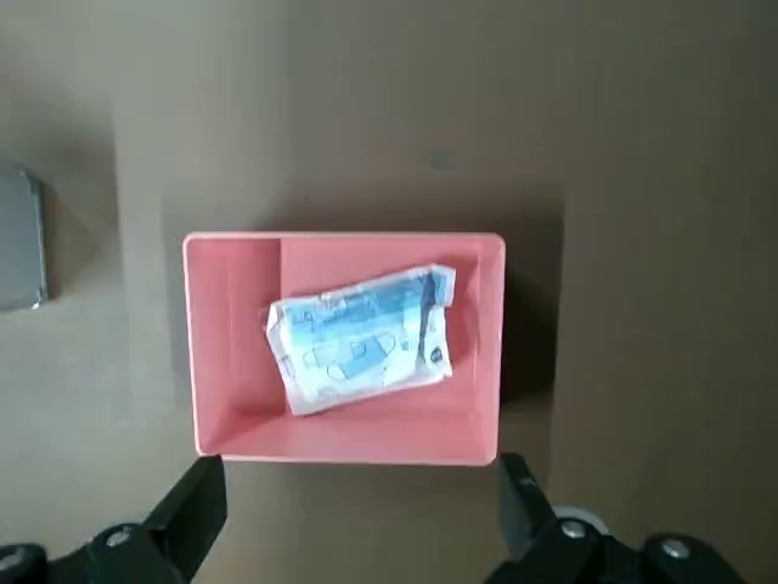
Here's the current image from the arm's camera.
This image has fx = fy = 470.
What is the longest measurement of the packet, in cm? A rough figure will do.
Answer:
21 centimetres
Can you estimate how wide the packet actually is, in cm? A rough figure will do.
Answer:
13 centimetres
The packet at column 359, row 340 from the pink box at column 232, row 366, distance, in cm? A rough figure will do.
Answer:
16 centimetres
